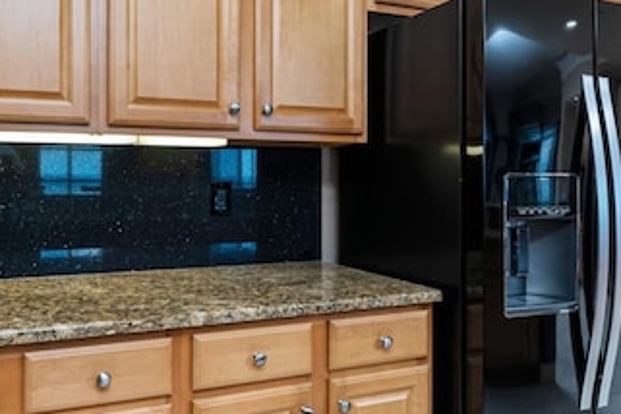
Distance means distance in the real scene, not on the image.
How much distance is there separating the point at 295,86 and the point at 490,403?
111cm

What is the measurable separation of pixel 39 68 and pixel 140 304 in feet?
2.33

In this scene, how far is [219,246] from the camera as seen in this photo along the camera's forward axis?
7.05ft

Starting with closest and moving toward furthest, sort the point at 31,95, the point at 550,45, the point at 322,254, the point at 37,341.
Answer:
the point at 37,341
the point at 31,95
the point at 550,45
the point at 322,254

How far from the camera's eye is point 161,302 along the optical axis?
1.54 m

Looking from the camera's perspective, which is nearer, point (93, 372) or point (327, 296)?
point (93, 372)

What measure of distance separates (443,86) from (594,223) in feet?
1.97

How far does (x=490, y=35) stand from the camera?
1.71 metres

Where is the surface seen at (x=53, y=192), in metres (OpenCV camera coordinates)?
(-0.86, -0.05, 1.82)

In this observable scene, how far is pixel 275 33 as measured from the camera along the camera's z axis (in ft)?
6.10

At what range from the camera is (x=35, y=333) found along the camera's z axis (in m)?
1.23

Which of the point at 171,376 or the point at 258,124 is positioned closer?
the point at 171,376

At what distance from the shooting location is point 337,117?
78.5 inches

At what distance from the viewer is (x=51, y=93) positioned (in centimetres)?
151

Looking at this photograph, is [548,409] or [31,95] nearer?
[31,95]

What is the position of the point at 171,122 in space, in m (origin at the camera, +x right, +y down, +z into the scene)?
(-0.42, -0.25, 1.69)

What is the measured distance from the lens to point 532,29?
5.85 feet

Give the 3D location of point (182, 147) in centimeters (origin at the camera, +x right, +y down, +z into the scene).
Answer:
(-47, -22, 205)

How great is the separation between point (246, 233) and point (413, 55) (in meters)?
0.86

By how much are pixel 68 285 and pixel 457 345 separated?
1.19 meters

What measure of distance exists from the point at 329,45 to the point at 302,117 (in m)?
0.26

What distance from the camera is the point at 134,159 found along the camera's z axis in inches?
77.3

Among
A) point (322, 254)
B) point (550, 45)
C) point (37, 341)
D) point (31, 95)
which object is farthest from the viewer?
point (322, 254)
